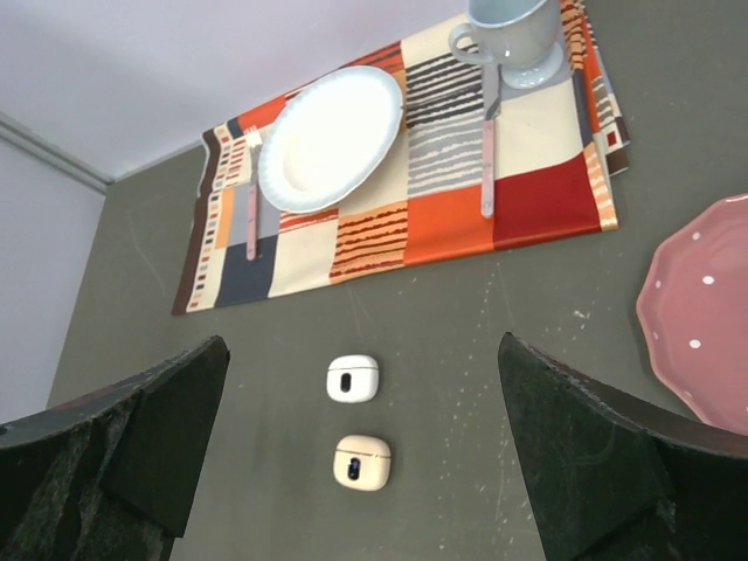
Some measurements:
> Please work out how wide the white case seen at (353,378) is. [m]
About 0.054 m, judging by the image.
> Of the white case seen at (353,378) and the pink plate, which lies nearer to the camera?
The closer one is the pink plate.
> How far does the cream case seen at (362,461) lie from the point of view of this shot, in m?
I'd estimate 0.398 m.
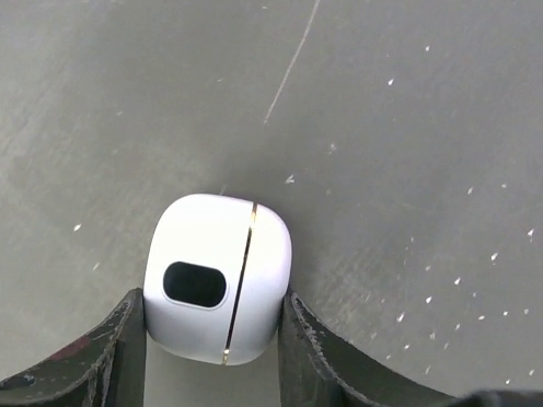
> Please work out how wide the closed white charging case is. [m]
About 0.043 m, judging by the image.
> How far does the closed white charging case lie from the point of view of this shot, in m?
I'd estimate 0.126 m.
